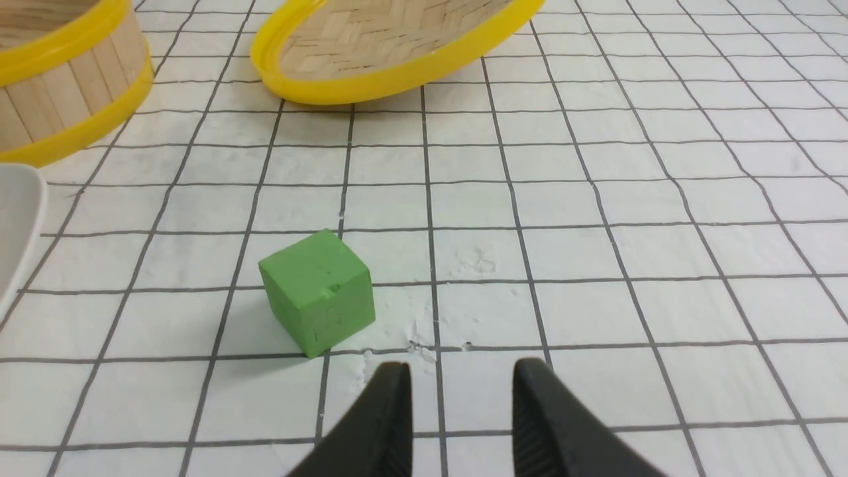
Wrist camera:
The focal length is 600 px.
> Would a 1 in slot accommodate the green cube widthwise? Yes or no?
no
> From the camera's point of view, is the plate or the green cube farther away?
plate
